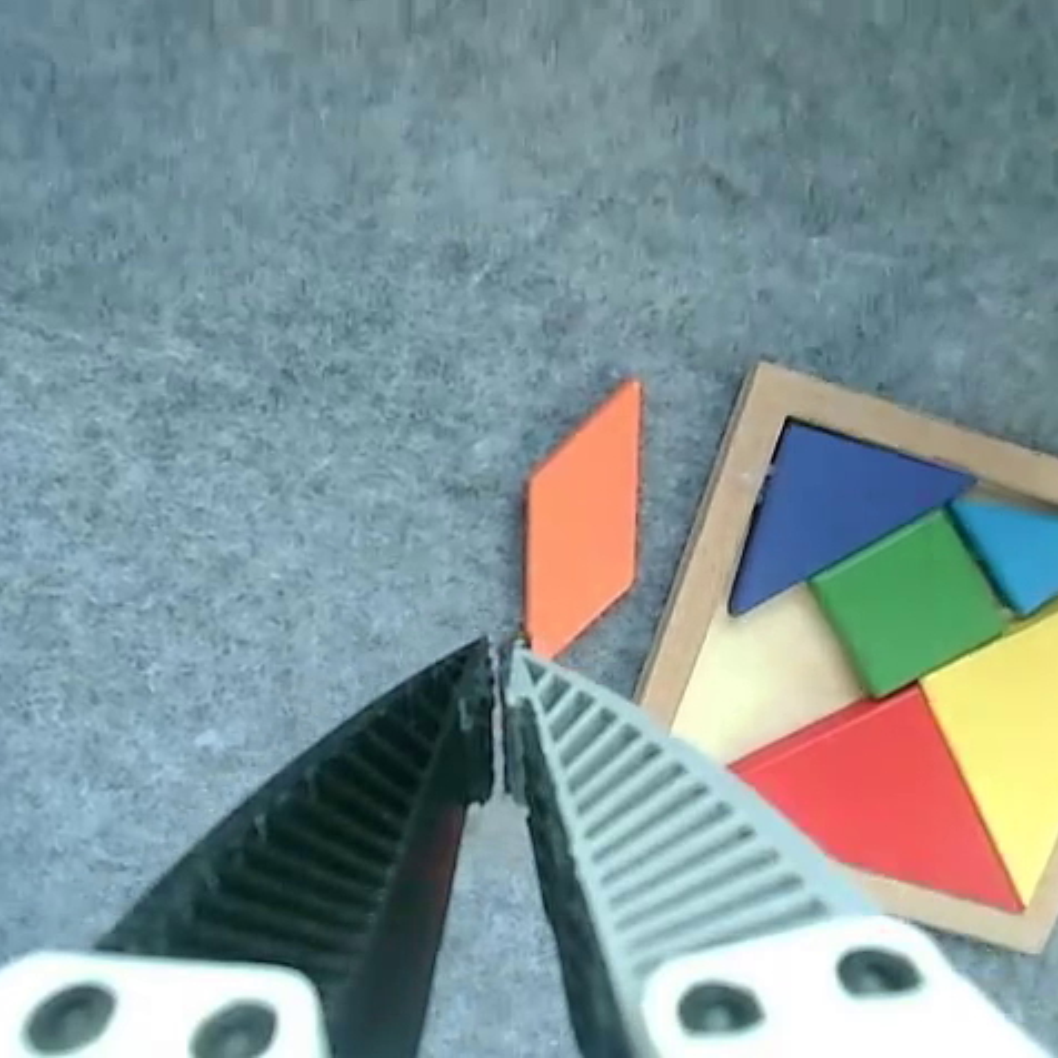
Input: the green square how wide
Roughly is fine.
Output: I'd say 4 cm.
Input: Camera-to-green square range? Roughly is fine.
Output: Roughly 24 cm.
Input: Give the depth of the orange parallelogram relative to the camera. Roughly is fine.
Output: Maybe 23 cm.
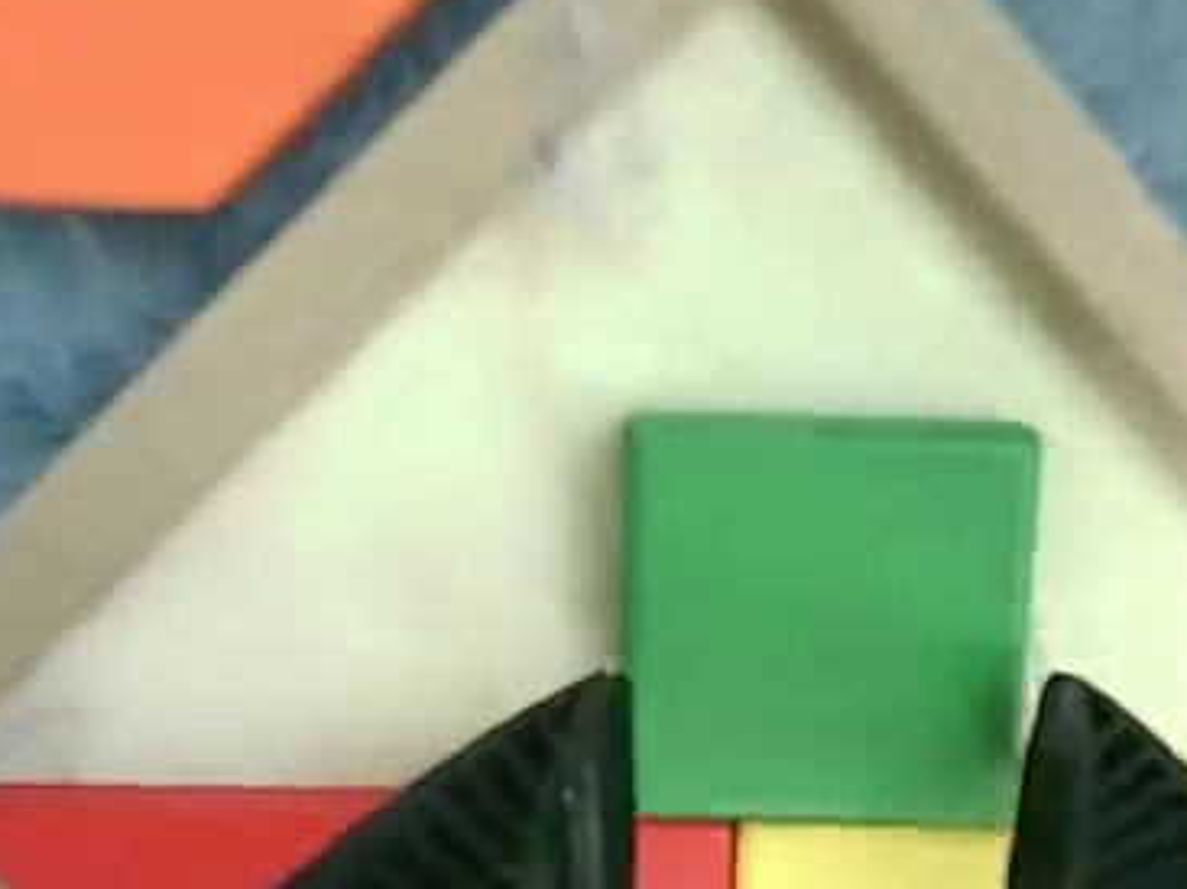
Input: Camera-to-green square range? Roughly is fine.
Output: Roughly 13 cm.
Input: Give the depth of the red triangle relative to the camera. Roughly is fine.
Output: Maybe 13 cm.
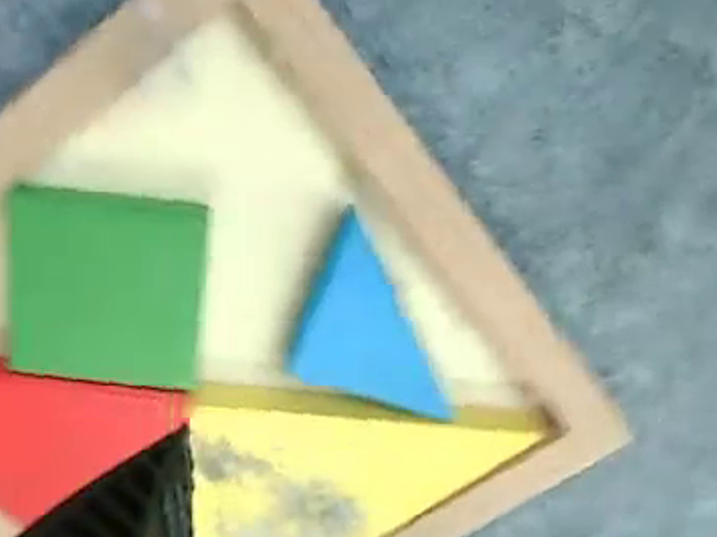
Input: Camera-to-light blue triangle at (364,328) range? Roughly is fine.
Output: Roughly 17 cm.
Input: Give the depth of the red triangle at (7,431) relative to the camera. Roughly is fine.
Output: Maybe 18 cm.
